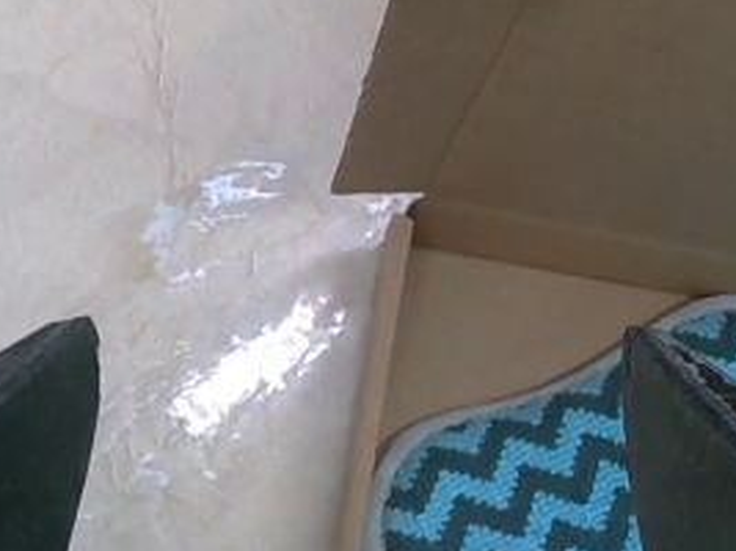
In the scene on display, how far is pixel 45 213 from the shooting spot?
1.008 ft

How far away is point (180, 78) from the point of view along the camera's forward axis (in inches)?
12.60

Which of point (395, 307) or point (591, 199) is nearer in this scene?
point (591, 199)

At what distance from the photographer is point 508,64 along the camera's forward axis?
215 millimetres

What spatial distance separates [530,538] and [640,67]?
0.127 metres

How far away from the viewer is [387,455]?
294mm

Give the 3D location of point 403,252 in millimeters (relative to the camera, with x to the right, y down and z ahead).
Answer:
(10, -7, 292)

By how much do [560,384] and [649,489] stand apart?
0.176m

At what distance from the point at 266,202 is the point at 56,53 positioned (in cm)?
7.7

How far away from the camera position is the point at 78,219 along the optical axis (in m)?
0.308

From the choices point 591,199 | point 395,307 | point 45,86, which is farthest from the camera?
point 45,86

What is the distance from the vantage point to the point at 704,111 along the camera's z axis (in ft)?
0.723

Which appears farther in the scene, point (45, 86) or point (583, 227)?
point (45, 86)

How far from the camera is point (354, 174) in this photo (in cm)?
26.1

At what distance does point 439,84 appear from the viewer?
22.1cm

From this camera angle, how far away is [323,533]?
11.76 inches

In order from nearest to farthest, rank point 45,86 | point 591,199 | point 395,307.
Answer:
1. point 591,199
2. point 395,307
3. point 45,86

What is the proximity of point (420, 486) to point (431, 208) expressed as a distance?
0.073m

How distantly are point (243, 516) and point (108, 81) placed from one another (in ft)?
0.429

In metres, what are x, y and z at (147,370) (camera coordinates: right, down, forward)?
(-0.060, 0.025, 0.302)

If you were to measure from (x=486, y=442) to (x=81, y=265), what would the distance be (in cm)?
12.2

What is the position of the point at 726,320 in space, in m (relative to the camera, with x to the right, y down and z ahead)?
(0.103, 0.013, 0.306)

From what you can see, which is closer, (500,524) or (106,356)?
(500,524)
